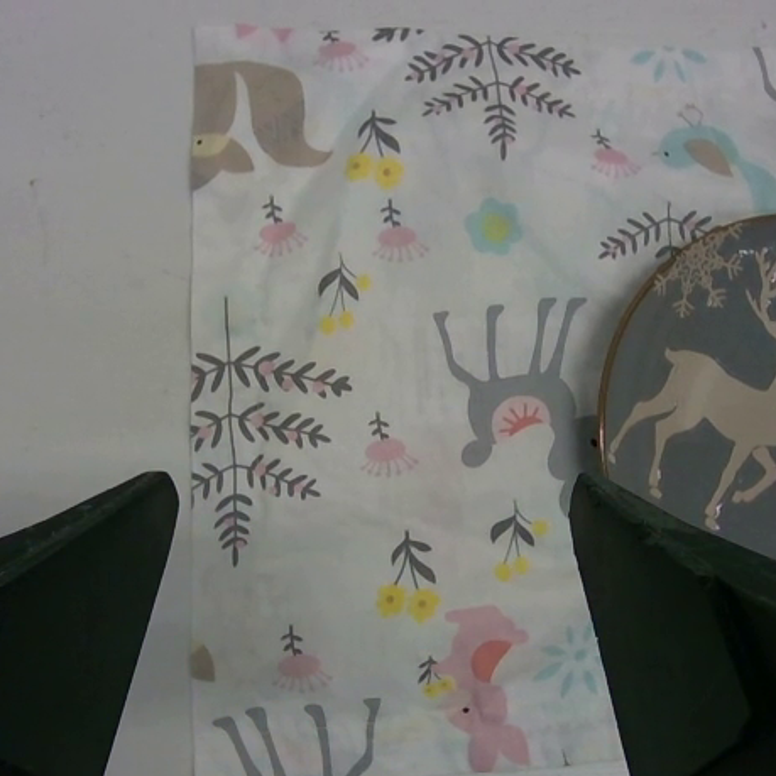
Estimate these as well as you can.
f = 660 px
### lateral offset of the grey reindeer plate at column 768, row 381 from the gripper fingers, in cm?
18.3cm right

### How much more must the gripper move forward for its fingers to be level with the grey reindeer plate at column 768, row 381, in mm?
Approx. 127mm

